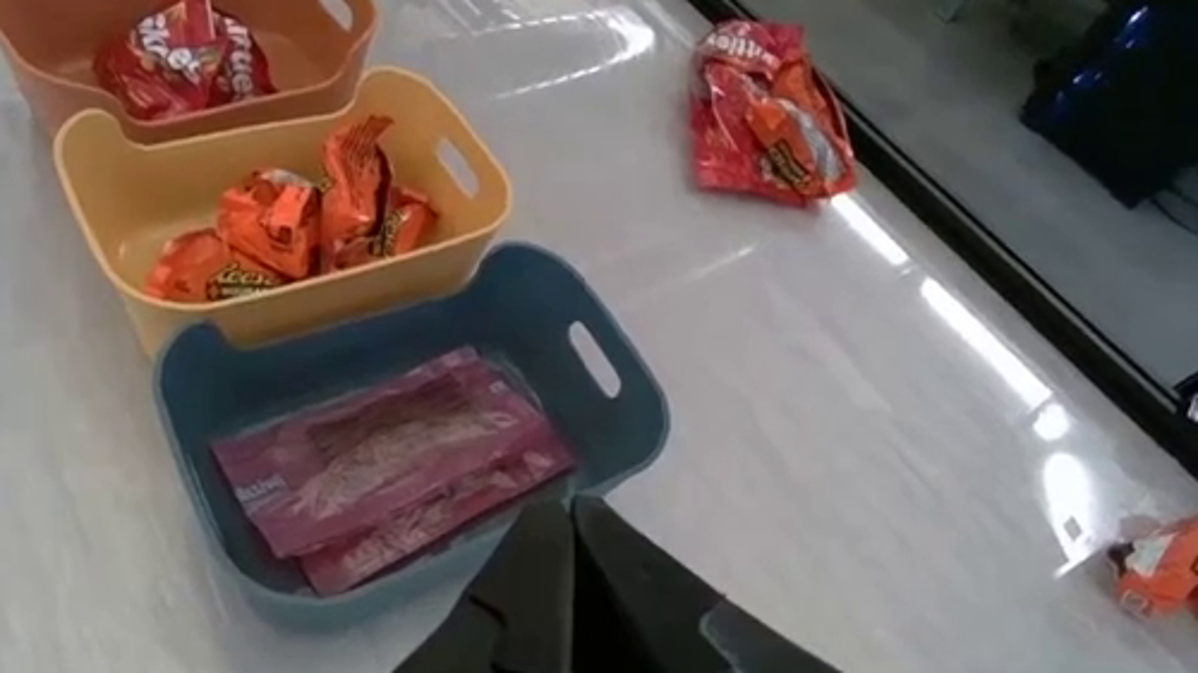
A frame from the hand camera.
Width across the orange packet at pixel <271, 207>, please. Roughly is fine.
around 4 centimetres
